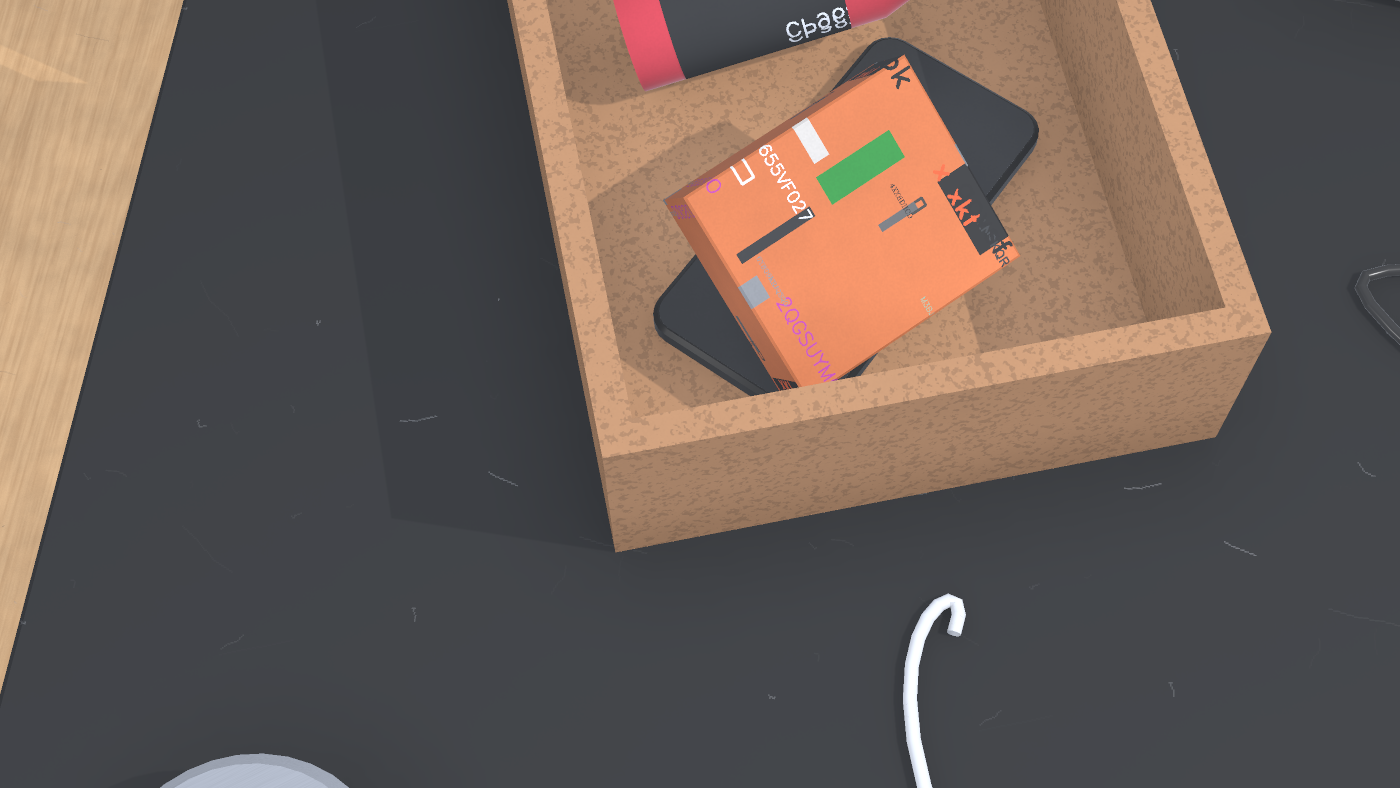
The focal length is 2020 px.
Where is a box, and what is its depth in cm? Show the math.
Location: (843, 227)
Edges: (727, 304), (960, 154)
Span in the image = sqrt((960 - 727)^2 + (304 - 154)^2) = 277 px
Actual span ≈ 8.7 cm
Depth = focal length * actual span / span in the image = 2020 * 8.7 / 277 = 63.4 cm
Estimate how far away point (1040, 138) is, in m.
0.71
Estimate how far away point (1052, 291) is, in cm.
68.3
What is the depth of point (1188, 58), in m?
0.73
